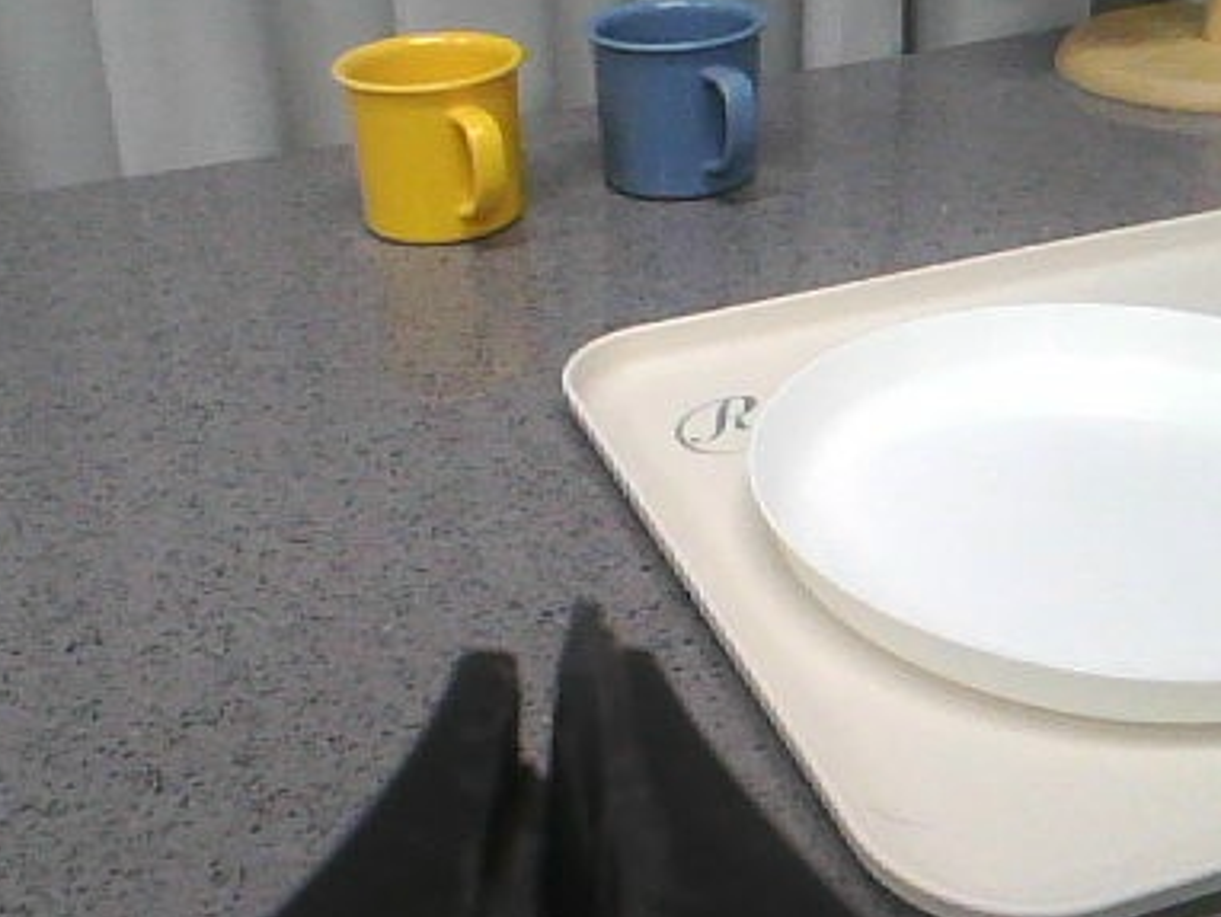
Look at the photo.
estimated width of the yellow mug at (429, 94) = 6.6 centimeters
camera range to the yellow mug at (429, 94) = 59.9 centimeters
